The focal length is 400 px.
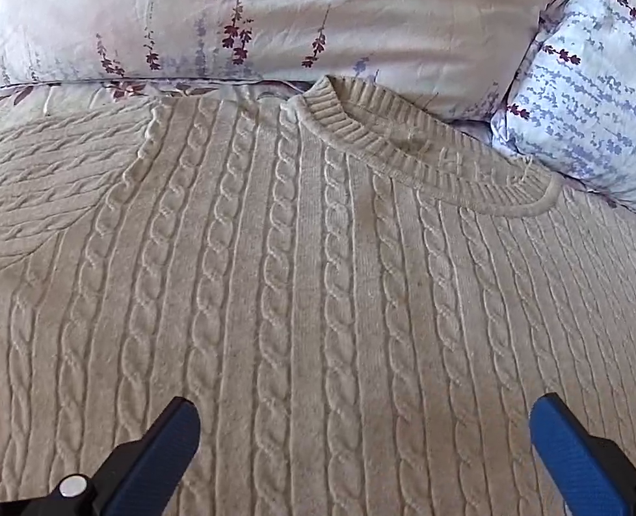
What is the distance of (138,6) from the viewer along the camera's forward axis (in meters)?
0.207

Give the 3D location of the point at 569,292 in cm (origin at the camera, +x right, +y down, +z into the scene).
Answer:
(15.7, 2.0, 21.5)

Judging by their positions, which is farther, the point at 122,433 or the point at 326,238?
the point at 326,238

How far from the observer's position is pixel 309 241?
19.8 centimetres

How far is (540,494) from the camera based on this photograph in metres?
0.132

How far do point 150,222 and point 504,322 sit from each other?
0.188 metres

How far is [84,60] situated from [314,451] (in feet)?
0.994

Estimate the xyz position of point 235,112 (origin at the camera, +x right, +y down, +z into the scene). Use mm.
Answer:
(-56, -97, 252)

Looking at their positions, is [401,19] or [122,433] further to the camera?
[401,19]

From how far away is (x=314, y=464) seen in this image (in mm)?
131

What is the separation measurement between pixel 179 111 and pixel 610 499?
11.02 inches

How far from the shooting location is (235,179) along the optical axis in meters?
0.217

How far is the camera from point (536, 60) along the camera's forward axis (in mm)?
271

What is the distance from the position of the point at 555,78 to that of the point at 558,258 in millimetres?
154

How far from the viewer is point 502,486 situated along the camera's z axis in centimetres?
13.4

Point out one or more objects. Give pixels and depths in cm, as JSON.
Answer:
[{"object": "sweater", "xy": [344, 334], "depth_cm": 16.8}]

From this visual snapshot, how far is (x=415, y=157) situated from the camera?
26.7 centimetres

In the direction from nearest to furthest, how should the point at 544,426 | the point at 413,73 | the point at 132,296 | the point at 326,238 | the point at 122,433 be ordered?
the point at 544,426
the point at 122,433
the point at 132,296
the point at 326,238
the point at 413,73
